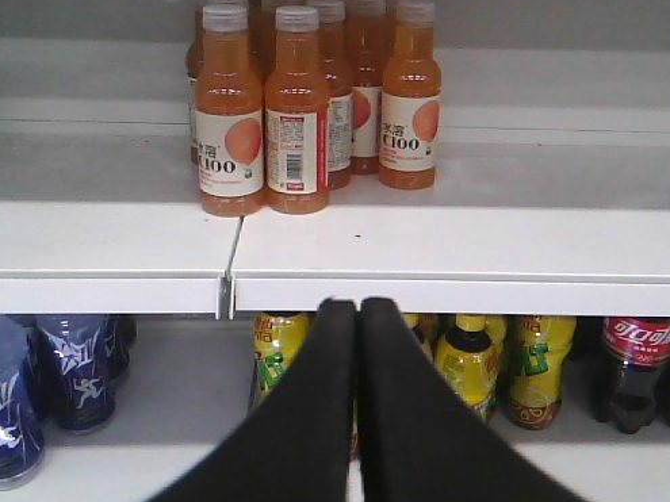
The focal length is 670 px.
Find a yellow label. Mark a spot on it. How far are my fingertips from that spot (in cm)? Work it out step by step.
Where the fingertips would meet: at (354, 347), depth ~ 12.0 cm
Yellow label: at (542, 337), depth ~ 76.0 cm
Forward = object depth - fingertip depth = 76.0 - 12.0 = 64.0 cm
Right of the fingertips ~ 21.2 cm
Down from the fingertips ~ 14.8 cm
Total distance = sqrt(forward**2 + right**2 + down**2) = sqrt(64.0**2 + 21.2**2 + 14.8**2) = 69.0 cm
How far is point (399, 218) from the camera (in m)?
0.667
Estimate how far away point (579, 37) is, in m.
0.841
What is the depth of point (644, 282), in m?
0.579
